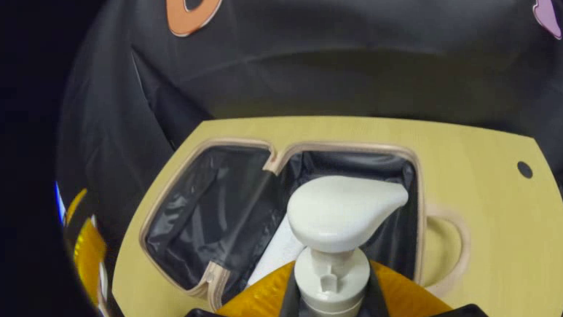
Q1. Of the spot at [513, 84] and the spot at [462, 288], is the latter farther from the camera?
(1) Yes
(2) No
A1. 2

Q2. From where this photo was taken, how far away is the spot at [452, 57]?
(1) 207 mm
(2) 58 mm
(3) 110 mm
(4) 393 mm
A2. 4

Q3. What distance is the pump bottle @ [331, 243] from the camera at?
(1) 121 mm
(2) 83 mm
A3. 2

Q4. Can you see whether the spot at [398, 26] or the spot at [355, 283] is farther from the camera?
(1) the spot at [398, 26]
(2) the spot at [355, 283]
A4. 1

Q5. Let me know the depth of the spot at [370, 6].
(1) 385 mm
(2) 725 mm
A5. 1

